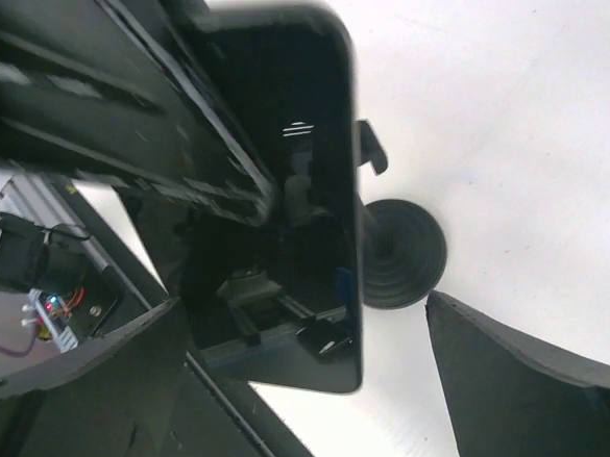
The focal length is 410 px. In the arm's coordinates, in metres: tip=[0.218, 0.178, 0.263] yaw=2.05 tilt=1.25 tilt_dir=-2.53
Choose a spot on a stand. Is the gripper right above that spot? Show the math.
Stand: pixel (399, 254)
Where the gripper would land: (308, 303)
Gap right in the picture ≈ -0.003 m
Gap up in the picture ≈ 0.100 m
Picture right, in the arm's axes = (cos(yaw), sin(yaw)) = (cos(2.05), sin(2.05)) = (-0.461, 0.887)
Picture up, in the arm's axes = (-sin(yaw), cos(yaw)) = (-0.887, -0.461)
Move = gap right * picture right + gap up * picture up = -0.003 * (-0.461, 0.887) + 0.100 * (-0.887, -0.461) = (-0.087, -0.049) m
Target = tip + move = (0.218, 0.178) + (-0.087, -0.049) = (0.131, 0.129) m
Distance to move = sqrt((-0.087)^2 + (-0.049)^2) = 0.100 m
Lined up (within 0.02 m)? 0.100 >= 0.02, so no
